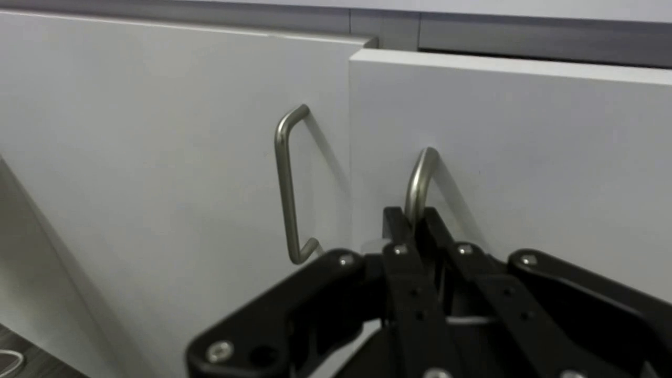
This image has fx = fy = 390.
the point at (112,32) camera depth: 27 centimeters
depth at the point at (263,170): 28 centimeters
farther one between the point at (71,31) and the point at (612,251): the point at (71,31)
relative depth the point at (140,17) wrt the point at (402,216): 11 centimeters
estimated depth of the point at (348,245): 29 centimeters
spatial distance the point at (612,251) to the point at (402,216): 10 centimeters
